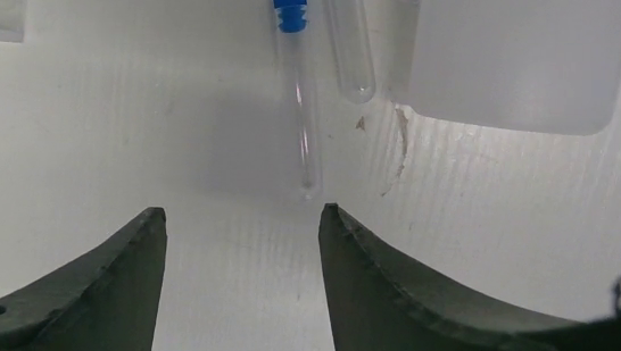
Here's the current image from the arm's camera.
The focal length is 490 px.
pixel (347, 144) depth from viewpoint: 200 mm.
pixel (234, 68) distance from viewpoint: 194 mm.
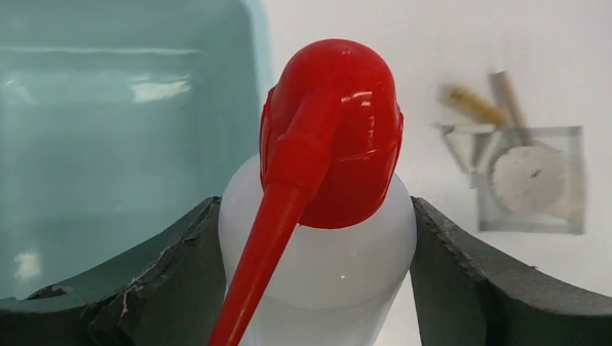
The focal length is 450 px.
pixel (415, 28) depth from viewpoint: 517 mm.
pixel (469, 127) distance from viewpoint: 517 mm.
